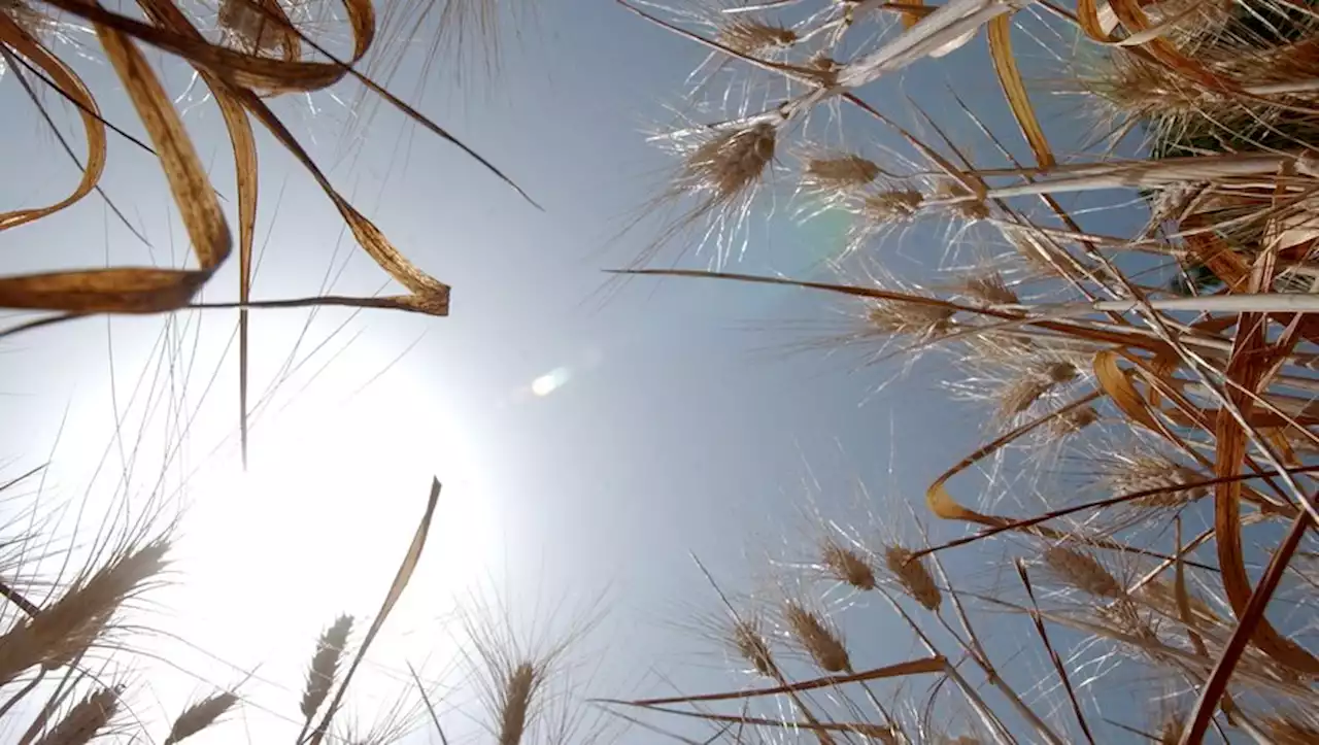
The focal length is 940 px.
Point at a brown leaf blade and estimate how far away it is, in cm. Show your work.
Location: (384, 611)
Edge pixels: (315, 743), (437, 479)
Apparent size = √((437 − 315)² + (743 − 479)²) = 291 px
Actual size ≈ 14.0 cm
Distance from the camera = focal length × actual size ÷ apparent size = 940 × 14.0 ÷ 291 = 45.2 cm
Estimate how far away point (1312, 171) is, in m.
0.43
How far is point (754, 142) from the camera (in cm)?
62.8
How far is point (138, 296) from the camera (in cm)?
24.0
